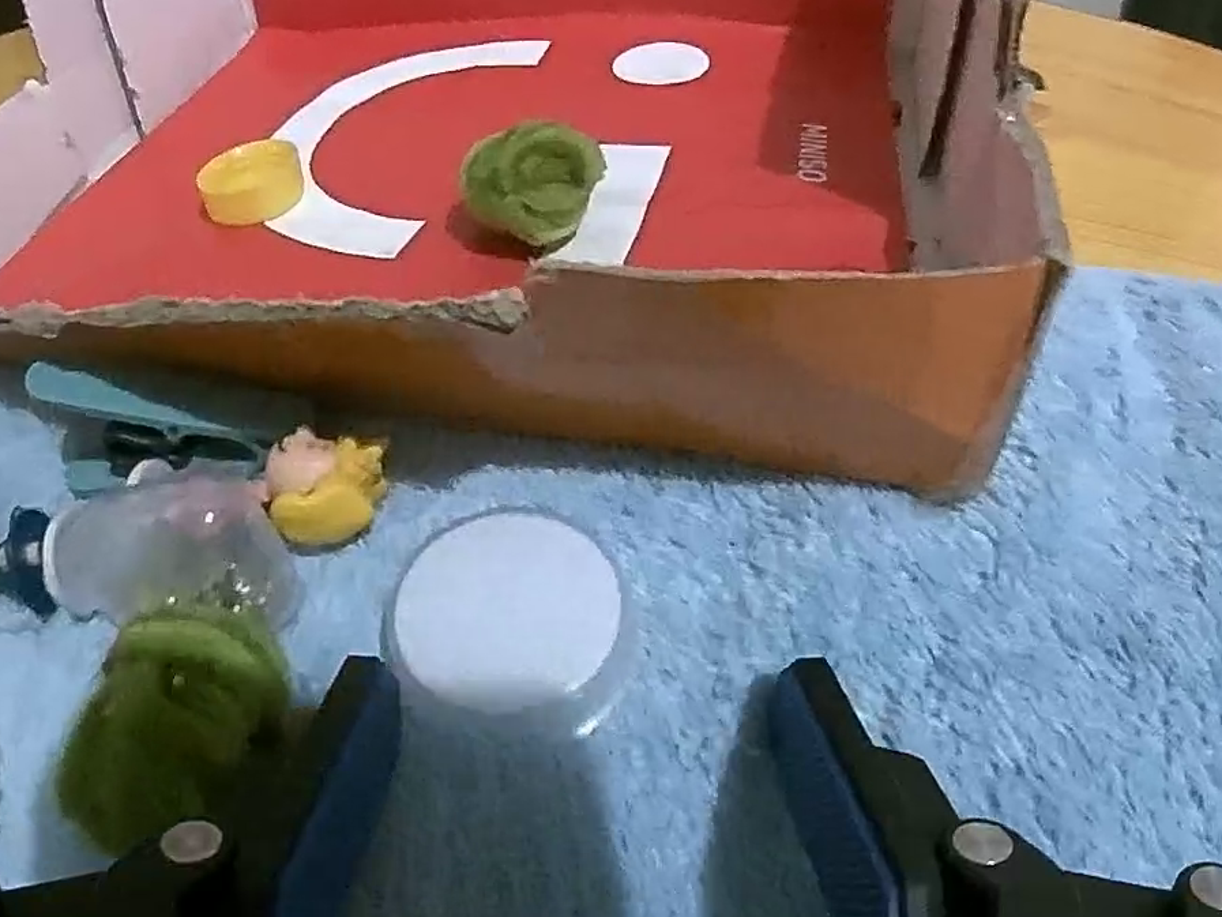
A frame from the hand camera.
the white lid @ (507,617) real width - 3.7 centimeters.
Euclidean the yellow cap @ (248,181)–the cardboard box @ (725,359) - 15.6 centimeters.
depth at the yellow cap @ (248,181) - 20.9 centimeters.
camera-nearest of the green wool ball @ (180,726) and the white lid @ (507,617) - The green wool ball.
